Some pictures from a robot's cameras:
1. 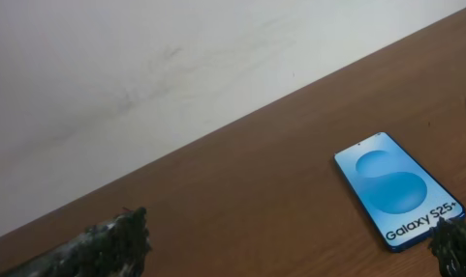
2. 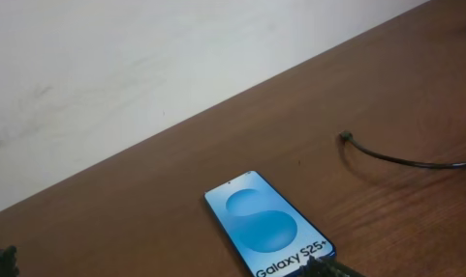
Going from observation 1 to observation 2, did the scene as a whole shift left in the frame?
yes
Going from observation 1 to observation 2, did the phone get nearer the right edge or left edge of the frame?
left edge
